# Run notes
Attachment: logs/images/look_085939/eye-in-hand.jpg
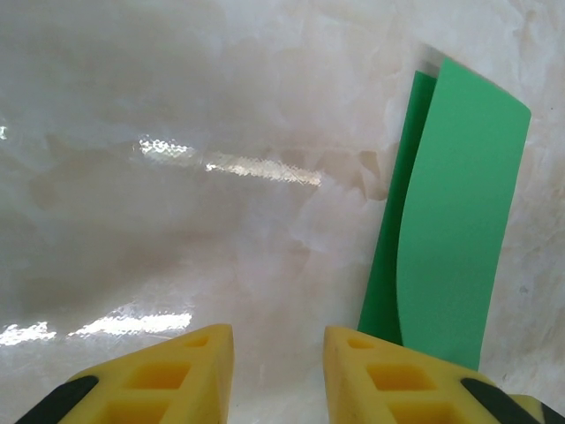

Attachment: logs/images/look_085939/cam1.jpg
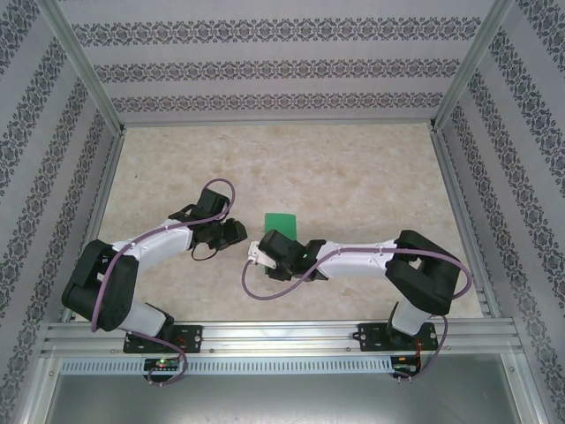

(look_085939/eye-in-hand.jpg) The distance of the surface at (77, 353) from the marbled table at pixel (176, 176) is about 0.062 m.
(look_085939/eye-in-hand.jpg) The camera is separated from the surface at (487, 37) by 0.160 m.
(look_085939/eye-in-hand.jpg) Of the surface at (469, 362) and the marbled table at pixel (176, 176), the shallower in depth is the marbled table at pixel (176, 176).
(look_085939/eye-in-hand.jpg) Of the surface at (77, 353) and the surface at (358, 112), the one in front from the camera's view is the surface at (77, 353).
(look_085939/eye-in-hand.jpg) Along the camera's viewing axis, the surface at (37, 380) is 0.101 m out.
